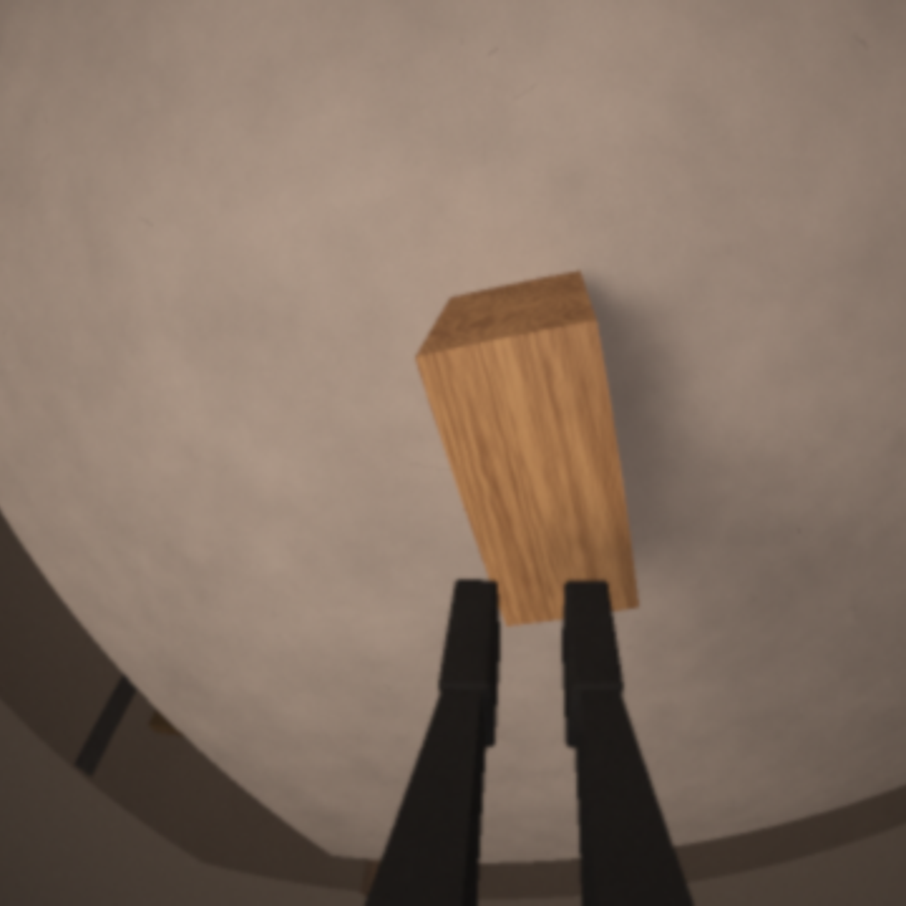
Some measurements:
How far across, left or right, is the spot at (605,426) from the jaws, in cm? Reply in plain English.
Answer:
The arm's lateral step to align the jaws with the spot at (605,426) is 1.8 centimeters right.
How far across, left or right, is the spot at (617,144) from the jaws, in cm? Reply in plain English.
Answer:
The arm's lateral step to align the jaws with the spot at (617,144) is 2.6 centimeters right.
need the TCP aimed at the block seen at (532,441), camera frame up or down? Reply in plain English.
Answer:
To line up on the block seen at (532,441), the camera view shows the gripper should go up.
Estimate depth: the block seen at (532,441). Give it in cm. Reply in plain English.
Answer:
Seen from the camera, the block seen at (532,441) lies at a depth of 13.8 centimeters.
